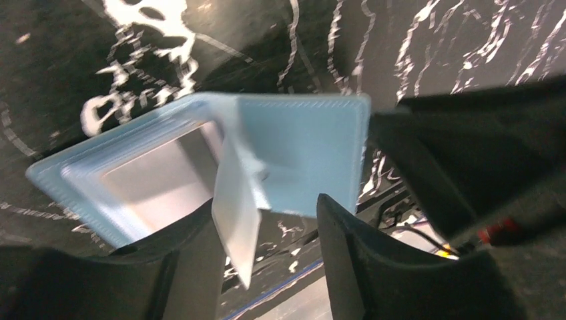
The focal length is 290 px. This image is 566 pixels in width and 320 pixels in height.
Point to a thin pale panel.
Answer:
(237, 223)

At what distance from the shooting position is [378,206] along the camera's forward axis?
361 mm

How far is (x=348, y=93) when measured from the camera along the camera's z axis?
0.20 meters

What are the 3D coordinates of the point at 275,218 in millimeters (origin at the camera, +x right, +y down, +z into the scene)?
(-2, 49, 254)

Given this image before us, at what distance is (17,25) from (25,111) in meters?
0.03

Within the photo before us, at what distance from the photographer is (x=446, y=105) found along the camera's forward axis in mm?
153

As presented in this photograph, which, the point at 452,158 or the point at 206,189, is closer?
the point at 452,158

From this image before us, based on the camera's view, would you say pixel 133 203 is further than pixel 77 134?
Yes

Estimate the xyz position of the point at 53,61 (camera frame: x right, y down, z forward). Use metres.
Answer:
(-0.082, -0.037, 0.104)

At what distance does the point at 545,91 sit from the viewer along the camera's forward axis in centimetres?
12.2

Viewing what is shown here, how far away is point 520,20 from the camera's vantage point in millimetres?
251

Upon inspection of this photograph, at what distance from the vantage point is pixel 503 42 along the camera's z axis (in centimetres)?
26.1

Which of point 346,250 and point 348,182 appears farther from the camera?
point 348,182

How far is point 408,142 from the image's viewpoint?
0.495ft

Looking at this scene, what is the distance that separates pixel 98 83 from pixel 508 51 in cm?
34.6

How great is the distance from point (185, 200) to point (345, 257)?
124 millimetres

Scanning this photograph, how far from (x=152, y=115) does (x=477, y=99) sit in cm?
16.0

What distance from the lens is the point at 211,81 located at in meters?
0.14
